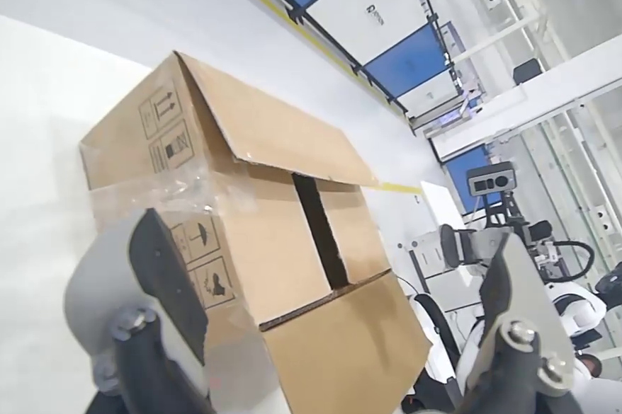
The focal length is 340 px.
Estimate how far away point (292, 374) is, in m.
0.23
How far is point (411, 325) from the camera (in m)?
0.43
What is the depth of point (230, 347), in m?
0.41
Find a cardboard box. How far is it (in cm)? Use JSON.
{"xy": [290, 249], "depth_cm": 30.0}
